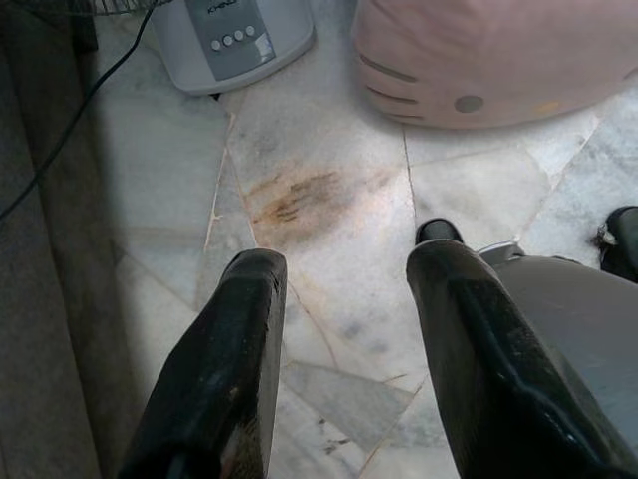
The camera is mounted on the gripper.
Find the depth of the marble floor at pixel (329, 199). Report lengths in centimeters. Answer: 63.2 centimeters.
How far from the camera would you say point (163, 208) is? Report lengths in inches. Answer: 26.3 inches.
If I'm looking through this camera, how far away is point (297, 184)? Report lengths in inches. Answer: 25.1 inches.
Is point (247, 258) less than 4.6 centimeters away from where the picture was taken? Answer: No.
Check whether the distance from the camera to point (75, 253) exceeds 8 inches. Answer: Yes.
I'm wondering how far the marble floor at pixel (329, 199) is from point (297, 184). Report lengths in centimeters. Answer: 5.5 centimeters.
